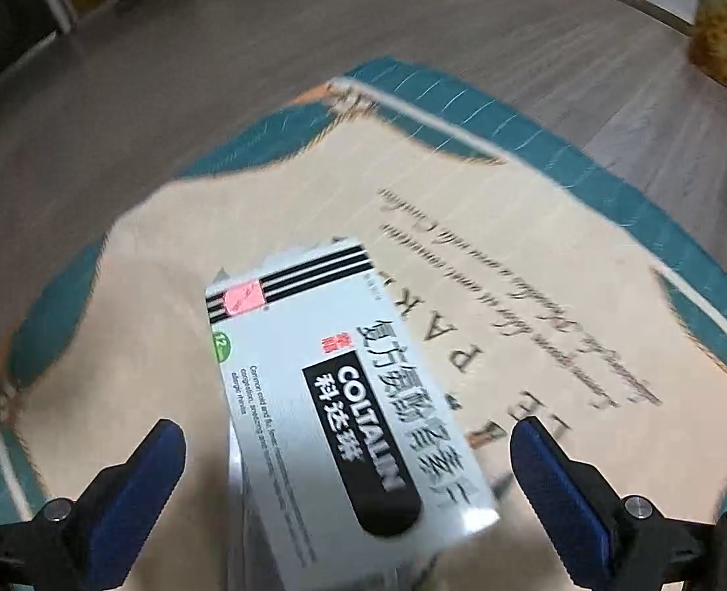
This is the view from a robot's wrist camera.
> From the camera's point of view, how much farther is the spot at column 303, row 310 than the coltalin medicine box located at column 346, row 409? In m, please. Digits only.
0.024
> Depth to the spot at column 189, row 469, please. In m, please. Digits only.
0.149
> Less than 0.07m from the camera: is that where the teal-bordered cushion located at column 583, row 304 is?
no
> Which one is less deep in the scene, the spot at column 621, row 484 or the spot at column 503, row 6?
spot at column 621, row 484
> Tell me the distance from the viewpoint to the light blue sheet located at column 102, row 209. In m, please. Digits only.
not found
